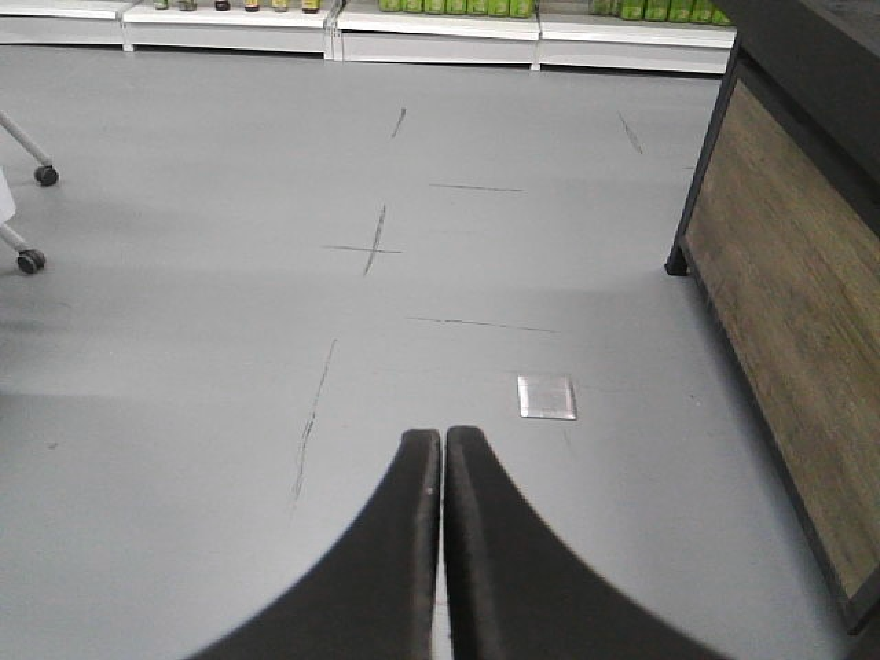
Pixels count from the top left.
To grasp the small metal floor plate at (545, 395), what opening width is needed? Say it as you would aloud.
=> twelve centimetres
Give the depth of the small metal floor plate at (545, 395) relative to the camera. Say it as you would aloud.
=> one hundred forty-four centimetres
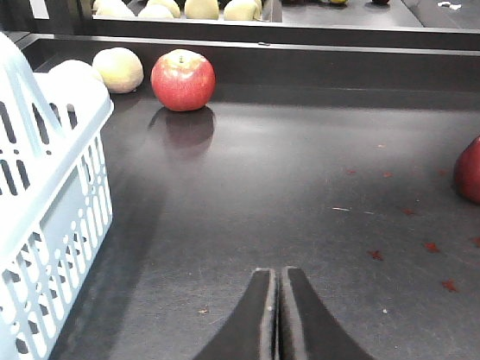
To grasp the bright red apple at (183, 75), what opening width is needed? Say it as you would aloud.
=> ten centimetres
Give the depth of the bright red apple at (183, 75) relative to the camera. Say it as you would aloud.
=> sixty-five centimetres
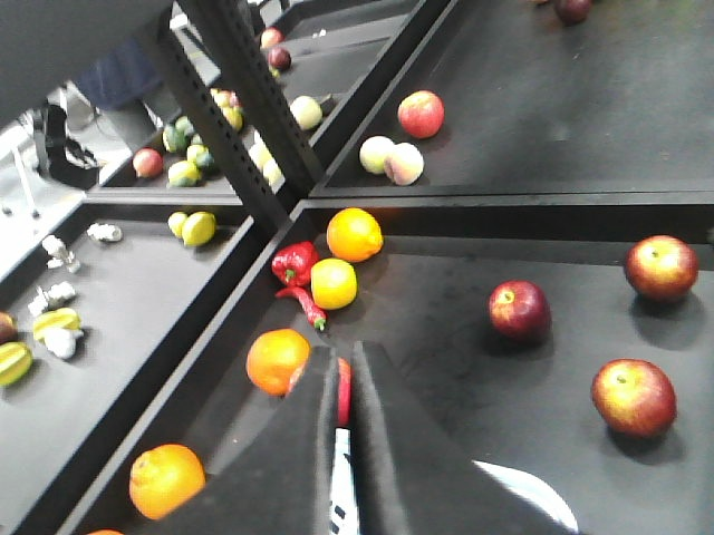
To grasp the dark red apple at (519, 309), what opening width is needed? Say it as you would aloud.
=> seven centimetres
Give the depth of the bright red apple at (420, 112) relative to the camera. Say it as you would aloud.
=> one hundred fifteen centimetres
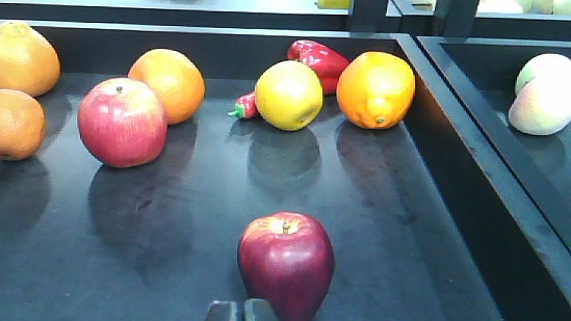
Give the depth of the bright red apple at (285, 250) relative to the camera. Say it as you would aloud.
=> thirty-six centimetres
